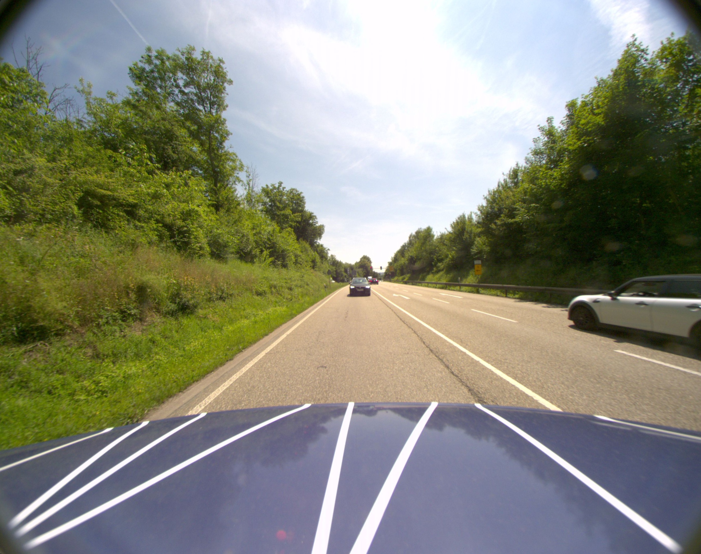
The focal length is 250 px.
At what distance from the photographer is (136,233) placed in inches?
338

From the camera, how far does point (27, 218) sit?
5898mm

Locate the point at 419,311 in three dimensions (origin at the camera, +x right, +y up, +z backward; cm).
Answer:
(310, -146, -1131)

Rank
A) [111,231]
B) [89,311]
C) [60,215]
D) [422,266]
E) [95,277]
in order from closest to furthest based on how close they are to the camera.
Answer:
1. [89,311]
2. [95,277]
3. [60,215]
4. [111,231]
5. [422,266]

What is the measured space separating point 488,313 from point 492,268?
17948 millimetres

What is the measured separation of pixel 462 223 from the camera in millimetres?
32304

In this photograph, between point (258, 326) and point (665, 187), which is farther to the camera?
point (665, 187)

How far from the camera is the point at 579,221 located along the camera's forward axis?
540 inches

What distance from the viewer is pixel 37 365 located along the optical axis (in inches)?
143

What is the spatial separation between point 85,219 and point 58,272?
10.5ft

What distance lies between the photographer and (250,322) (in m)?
9.09

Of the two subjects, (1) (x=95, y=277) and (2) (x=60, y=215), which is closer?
(1) (x=95, y=277)

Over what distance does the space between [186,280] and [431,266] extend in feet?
153

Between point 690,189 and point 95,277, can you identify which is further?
point 690,189

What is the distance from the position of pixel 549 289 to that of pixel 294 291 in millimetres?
15525

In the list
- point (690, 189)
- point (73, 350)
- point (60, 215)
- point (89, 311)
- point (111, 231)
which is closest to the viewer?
point (73, 350)

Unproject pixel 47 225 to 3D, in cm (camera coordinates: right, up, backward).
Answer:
(-756, 135, -611)

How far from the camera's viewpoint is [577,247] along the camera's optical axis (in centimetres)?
1502

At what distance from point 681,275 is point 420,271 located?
46349 mm

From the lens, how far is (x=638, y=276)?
1086 centimetres

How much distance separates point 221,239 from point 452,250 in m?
29.4

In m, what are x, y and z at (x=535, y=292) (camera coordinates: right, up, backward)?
(10.50, -0.71, -14.09)

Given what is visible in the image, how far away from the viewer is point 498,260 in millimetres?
25284
